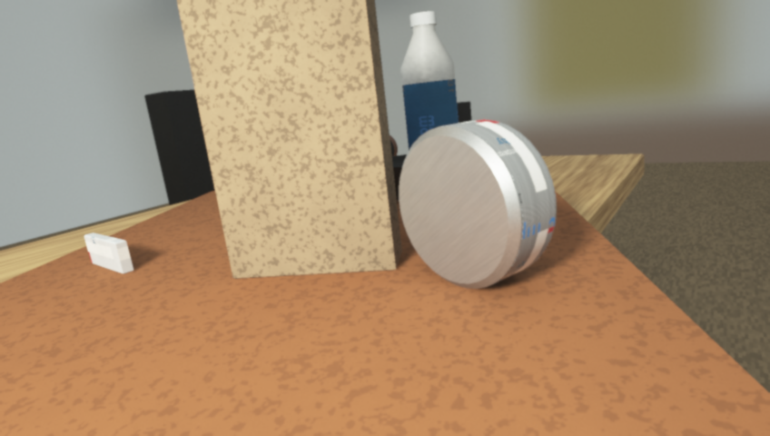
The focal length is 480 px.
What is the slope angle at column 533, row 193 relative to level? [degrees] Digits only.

78

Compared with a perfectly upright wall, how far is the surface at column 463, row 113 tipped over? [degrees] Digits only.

0

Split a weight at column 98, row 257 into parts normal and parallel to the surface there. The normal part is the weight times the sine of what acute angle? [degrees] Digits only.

0

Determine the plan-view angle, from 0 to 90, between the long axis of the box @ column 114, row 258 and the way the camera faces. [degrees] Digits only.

49

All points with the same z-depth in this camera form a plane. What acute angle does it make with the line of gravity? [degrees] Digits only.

14

